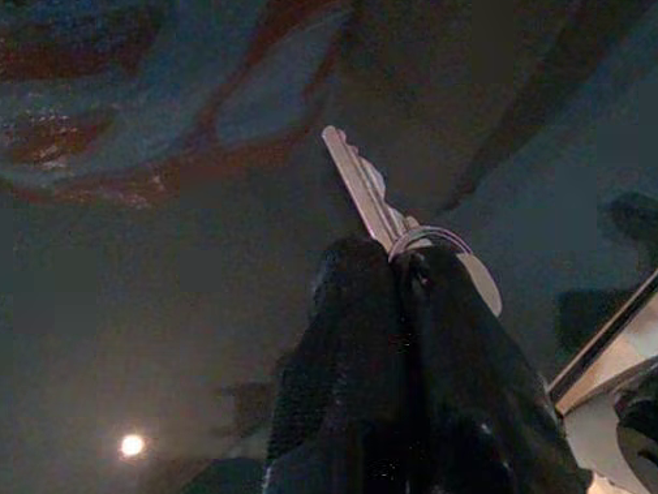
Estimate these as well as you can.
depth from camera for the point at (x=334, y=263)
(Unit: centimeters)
9 centimeters

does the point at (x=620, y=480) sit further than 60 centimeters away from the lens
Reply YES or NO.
NO

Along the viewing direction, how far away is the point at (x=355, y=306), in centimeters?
8 centimeters

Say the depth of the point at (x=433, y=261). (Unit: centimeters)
9 centimeters

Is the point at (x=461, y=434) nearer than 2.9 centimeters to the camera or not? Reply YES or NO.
NO

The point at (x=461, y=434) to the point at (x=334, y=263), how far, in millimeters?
38 millimeters

